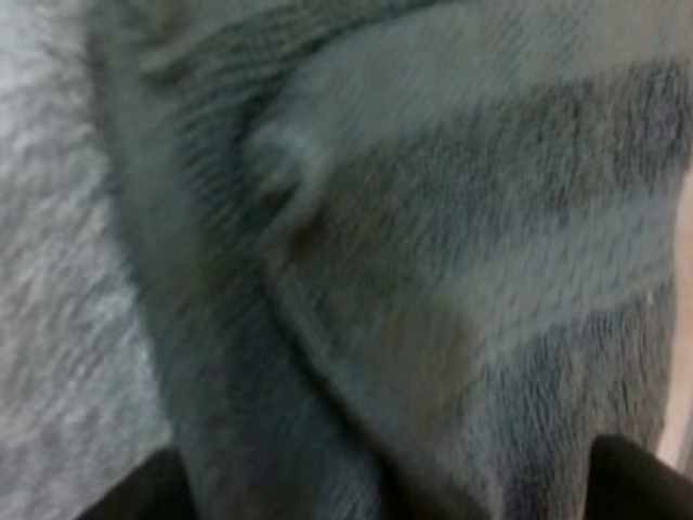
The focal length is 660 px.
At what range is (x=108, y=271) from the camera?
0.100 metres

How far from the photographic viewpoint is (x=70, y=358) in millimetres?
100

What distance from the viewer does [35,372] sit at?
98mm

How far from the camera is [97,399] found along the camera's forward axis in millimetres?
102

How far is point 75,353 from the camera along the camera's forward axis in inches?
3.93

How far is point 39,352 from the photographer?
9.8 centimetres

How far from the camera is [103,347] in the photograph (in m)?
0.101
